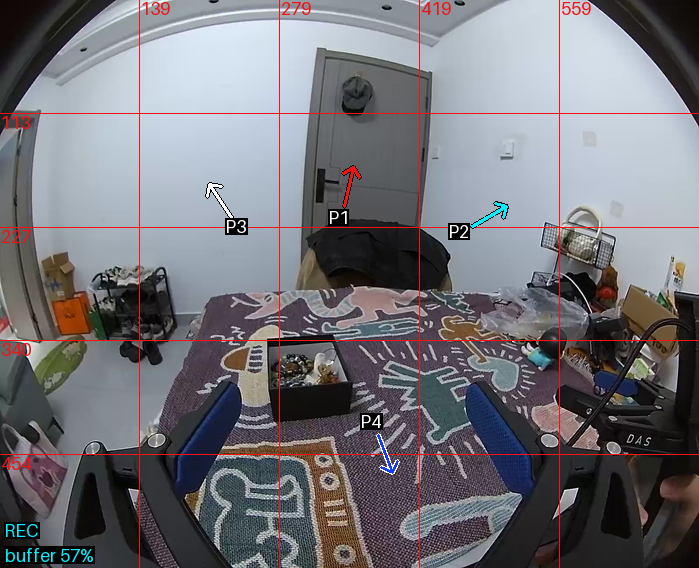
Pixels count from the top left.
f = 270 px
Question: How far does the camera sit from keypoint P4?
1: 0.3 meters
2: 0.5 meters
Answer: 1: 0.3 meters

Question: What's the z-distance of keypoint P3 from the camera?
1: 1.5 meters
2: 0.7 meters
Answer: 1: 1.5 meters

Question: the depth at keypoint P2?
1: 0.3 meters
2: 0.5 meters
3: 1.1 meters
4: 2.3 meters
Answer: 3: 1.1 meters

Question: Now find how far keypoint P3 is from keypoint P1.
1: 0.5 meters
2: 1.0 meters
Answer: 2: 1.0 meters

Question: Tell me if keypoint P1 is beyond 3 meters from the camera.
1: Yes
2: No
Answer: 2: No

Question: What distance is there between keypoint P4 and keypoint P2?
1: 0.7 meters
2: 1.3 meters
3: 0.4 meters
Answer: 2: 1.3 meters

